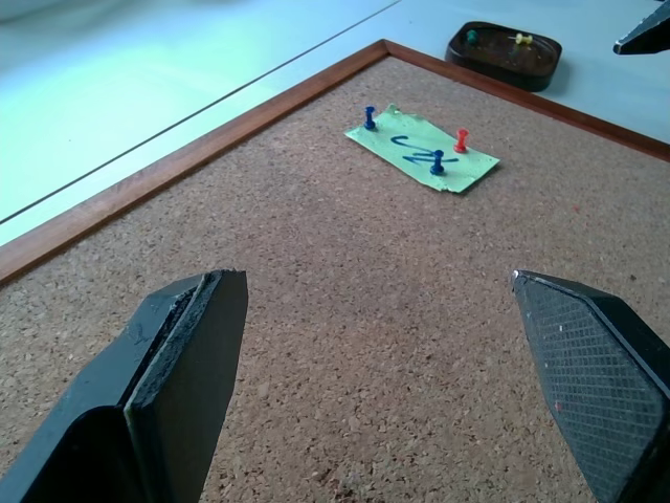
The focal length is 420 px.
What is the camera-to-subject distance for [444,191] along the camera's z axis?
223mm

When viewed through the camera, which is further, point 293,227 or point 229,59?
point 229,59

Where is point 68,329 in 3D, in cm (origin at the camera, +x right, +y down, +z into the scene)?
(-10.0, 2.9, 15.5)

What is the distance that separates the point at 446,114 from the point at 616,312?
0.748 feet

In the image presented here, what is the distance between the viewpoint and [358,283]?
0.178 meters

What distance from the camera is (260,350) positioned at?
0.155 metres

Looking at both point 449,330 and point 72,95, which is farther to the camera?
point 72,95

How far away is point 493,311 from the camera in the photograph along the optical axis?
173 millimetres

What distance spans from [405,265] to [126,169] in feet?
0.540

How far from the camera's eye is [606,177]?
0.240m

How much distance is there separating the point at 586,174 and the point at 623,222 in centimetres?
4.0

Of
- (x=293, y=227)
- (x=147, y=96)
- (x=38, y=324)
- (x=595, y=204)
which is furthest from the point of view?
(x=147, y=96)

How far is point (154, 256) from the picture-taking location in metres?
0.181

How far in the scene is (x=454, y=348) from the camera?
16.0 cm

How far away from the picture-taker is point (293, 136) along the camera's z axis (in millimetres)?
246

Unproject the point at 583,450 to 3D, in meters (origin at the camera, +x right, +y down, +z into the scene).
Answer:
(0.046, 0.036, 0.076)

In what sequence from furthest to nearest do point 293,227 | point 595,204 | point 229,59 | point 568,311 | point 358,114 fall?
point 229,59
point 358,114
point 595,204
point 293,227
point 568,311

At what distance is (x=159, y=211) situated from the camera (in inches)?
7.83

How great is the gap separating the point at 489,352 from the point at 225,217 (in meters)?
0.131

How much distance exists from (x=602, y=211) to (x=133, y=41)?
0.367 meters

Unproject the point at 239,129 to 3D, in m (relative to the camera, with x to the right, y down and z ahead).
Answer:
(-0.056, -0.073, 0.243)

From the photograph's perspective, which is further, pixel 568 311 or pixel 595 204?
pixel 595 204

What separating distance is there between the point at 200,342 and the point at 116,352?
0.044ft
